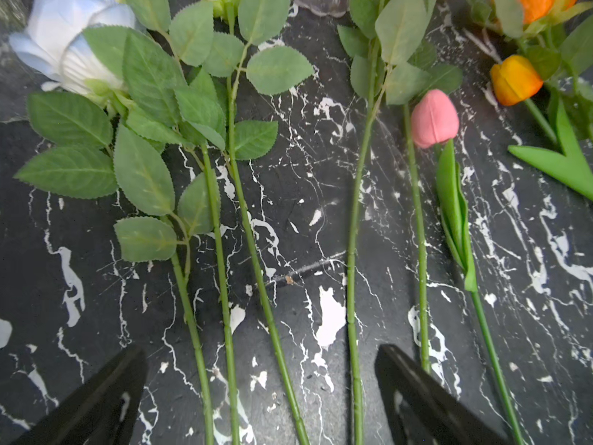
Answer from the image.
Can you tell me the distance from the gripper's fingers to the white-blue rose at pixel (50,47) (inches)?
roughly 8.4in
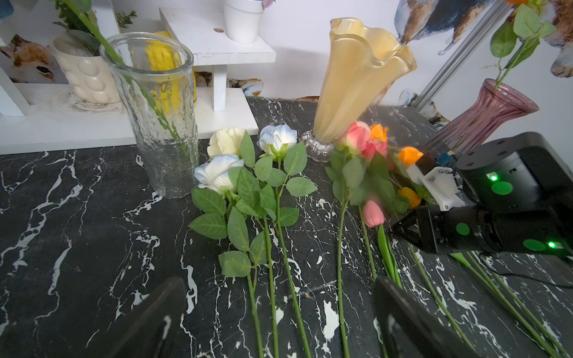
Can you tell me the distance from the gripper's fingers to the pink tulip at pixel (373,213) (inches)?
roughly 12.3in
